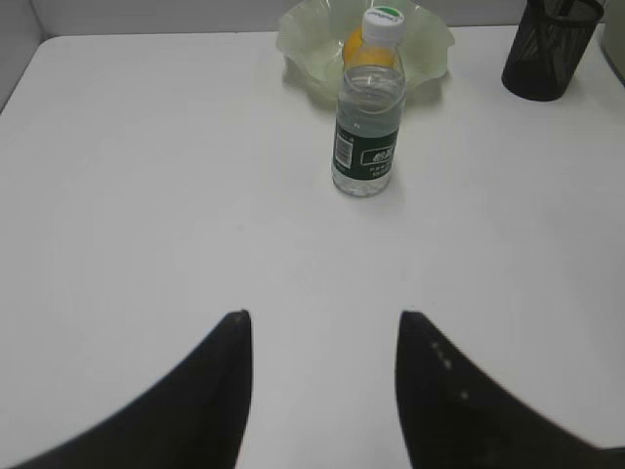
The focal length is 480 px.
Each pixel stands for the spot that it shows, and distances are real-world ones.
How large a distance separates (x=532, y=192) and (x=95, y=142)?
456 millimetres

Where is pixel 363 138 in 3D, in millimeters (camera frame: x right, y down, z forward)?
(44, -69, 416)

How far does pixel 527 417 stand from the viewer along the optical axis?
0.244 ft

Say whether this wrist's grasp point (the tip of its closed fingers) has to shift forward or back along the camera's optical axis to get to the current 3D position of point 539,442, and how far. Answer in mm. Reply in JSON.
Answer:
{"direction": "back", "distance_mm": 53}

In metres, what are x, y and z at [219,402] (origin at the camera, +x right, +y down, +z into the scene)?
(-0.017, 0.033, 0.087)

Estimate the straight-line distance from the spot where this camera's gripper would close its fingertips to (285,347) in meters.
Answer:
0.257

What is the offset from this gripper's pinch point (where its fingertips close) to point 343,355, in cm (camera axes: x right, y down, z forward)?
(2.0, 6.9, 24.5)

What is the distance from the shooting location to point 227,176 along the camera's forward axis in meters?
0.488

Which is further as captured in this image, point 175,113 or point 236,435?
point 175,113

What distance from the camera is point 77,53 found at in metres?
0.629

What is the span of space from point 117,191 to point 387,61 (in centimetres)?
28.1

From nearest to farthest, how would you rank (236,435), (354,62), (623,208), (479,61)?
(236,435) < (354,62) < (623,208) < (479,61)

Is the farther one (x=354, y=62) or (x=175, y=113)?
(x=175, y=113)

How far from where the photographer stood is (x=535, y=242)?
441 mm

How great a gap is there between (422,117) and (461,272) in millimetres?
215

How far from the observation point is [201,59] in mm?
628

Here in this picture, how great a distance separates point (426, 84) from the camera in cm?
60.2

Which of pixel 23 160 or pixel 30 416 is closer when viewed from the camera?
pixel 30 416

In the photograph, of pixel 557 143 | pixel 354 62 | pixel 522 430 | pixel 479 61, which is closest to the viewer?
pixel 522 430

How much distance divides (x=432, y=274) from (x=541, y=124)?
263mm

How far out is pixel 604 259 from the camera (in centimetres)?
43.1

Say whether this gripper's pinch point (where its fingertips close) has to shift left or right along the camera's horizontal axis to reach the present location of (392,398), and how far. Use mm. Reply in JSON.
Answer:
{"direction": "right", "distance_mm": 54}

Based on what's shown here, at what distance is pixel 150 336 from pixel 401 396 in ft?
0.986

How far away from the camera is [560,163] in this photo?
512mm

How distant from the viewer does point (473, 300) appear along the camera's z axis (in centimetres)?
39.9

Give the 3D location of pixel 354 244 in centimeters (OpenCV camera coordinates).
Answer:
(3.7, 2.5, 43.4)

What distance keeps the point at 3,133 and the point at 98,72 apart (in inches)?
5.36
